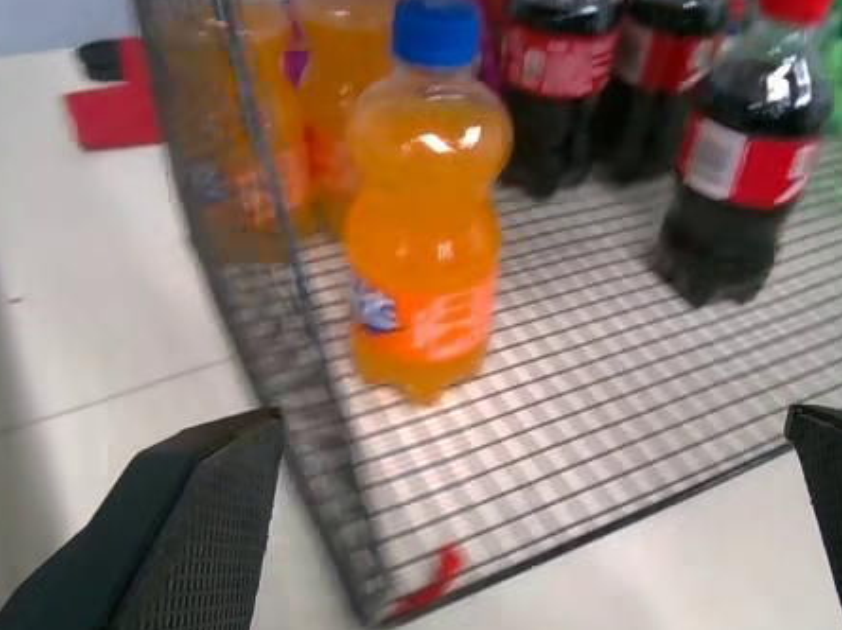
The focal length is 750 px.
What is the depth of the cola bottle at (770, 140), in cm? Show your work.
Actual span: about 5.7 cm
Opposite edges: (689, 119), (817, 152)
Apparent span = sqrt((817 - 689)^2 + (152 - 119)^2) = 132 px
Distance = focal length * actual span / apparent span = 750 * 5.7 / 132 = 32.4 cm
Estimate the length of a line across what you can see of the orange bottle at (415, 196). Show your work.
Actual span: about 4.7 cm
Opposite edges: (358, 195), (490, 199)
Apparent span = sqrt((490 - 358)^2 + (199 - 195)^2) = 132 px
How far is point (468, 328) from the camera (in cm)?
29.4
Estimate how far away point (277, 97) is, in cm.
32.8
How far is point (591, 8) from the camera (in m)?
0.36
